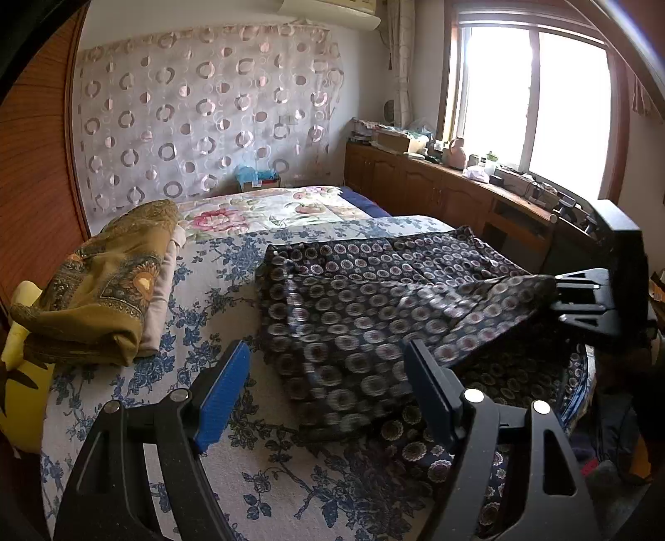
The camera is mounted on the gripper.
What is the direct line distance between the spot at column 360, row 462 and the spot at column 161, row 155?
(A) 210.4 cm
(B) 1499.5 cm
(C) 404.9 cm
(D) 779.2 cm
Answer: (A) 210.4 cm
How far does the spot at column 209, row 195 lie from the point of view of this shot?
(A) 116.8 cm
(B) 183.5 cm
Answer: (B) 183.5 cm
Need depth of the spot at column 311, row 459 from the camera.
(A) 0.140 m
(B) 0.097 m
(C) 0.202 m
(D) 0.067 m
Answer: (A) 0.140 m
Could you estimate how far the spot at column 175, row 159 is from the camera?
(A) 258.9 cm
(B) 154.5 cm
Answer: (B) 154.5 cm
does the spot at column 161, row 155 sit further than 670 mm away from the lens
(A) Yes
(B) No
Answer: (A) Yes
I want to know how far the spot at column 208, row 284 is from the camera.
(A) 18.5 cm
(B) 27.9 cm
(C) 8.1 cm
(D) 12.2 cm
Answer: (B) 27.9 cm
